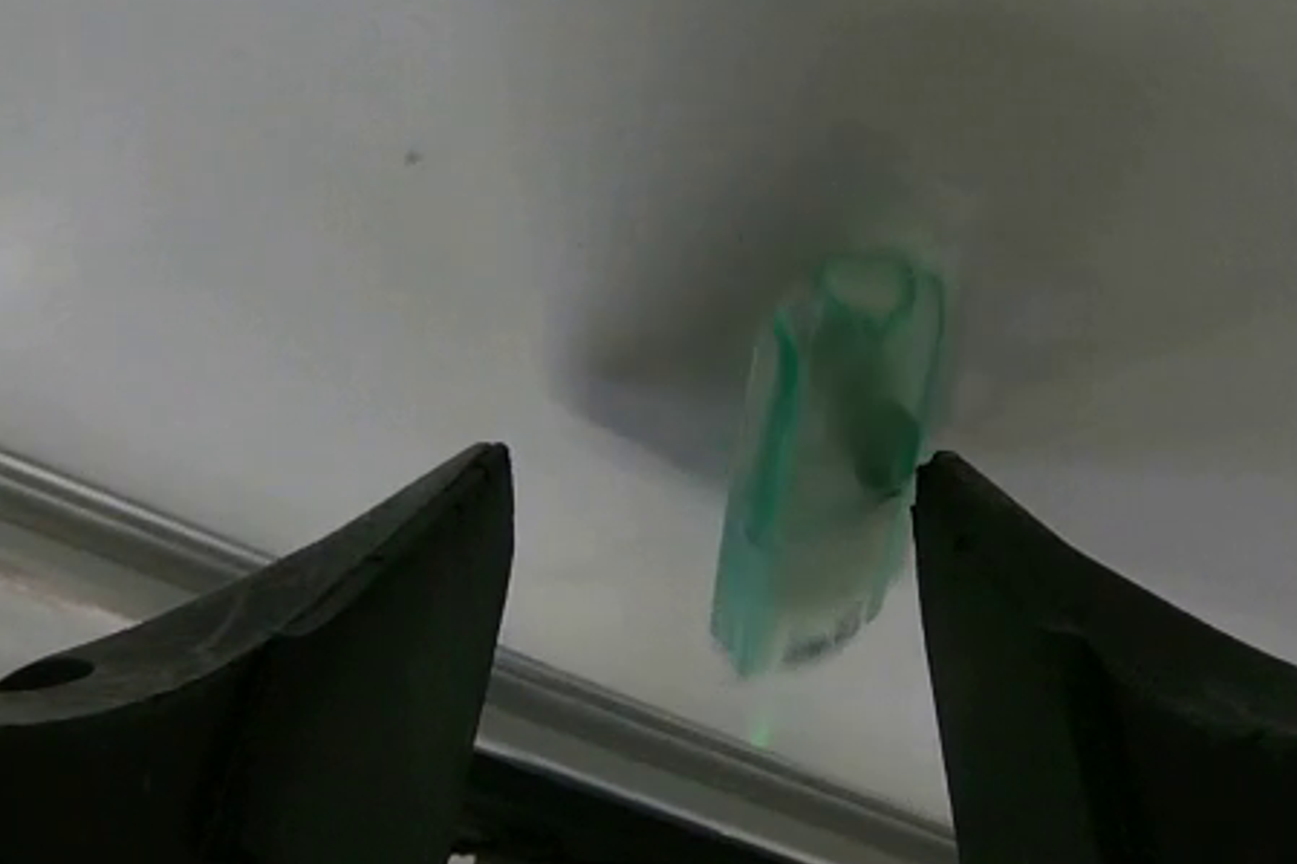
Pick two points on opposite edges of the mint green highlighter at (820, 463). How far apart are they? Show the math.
True size ≈ 2.2 cm
Edges: (737, 449), (910, 480)
Apparent size = sqrt((910 - 737)^2 + (480 - 449)^2) = 176 px
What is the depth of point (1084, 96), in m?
0.104
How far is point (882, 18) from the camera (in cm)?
10.2
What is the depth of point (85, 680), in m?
0.073
